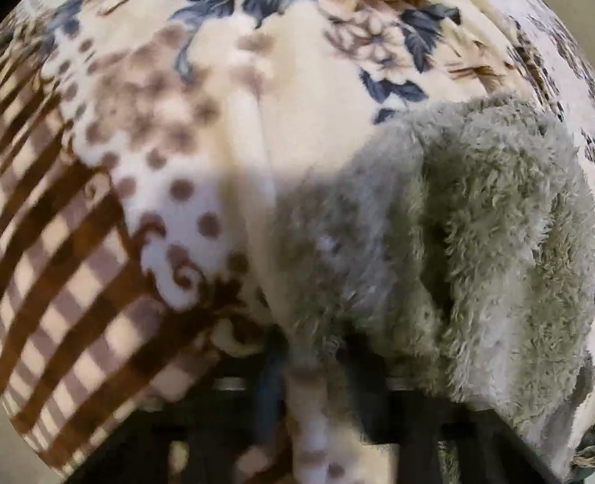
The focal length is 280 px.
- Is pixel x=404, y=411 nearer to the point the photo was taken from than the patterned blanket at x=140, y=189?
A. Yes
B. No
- A. Yes
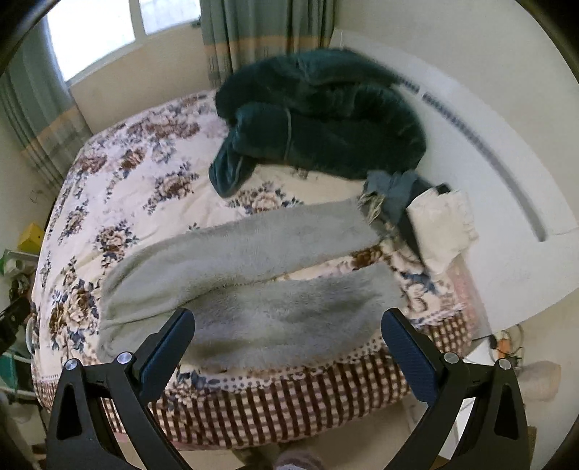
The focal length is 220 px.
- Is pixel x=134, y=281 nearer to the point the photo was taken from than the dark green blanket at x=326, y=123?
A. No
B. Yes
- B. Yes
